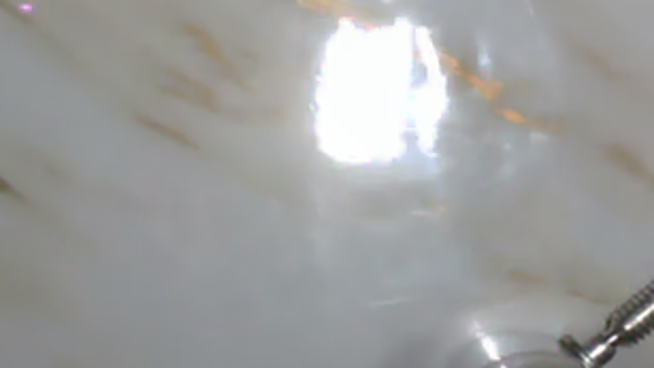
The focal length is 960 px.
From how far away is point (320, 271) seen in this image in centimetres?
37.4

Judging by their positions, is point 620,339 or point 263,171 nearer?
point 620,339

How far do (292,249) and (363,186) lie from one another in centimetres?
3.7

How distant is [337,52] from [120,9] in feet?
0.276

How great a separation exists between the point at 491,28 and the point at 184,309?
161mm

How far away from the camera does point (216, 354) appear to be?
1.235 ft

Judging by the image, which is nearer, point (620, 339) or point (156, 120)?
point (620, 339)

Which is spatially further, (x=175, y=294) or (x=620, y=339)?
(x=175, y=294)

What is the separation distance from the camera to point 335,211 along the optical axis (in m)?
0.375

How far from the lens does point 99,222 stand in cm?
38.3

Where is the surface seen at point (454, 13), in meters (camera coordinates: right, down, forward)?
(0.049, -0.066, 0.373)

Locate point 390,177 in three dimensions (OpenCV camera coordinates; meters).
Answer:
(0.025, -0.003, 0.373)

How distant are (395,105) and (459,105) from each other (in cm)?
2.5

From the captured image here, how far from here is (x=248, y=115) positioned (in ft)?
1.245

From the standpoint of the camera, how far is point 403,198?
1.222ft

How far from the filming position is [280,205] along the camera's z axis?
37.7 cm

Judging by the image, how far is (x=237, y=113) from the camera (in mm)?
380

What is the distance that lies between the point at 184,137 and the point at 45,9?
0.071m

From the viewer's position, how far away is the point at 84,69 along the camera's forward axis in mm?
386

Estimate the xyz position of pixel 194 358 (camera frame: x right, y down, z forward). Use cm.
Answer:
(-5.0, 6.7, 37.7)

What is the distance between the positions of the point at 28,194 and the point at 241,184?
3.17 inches
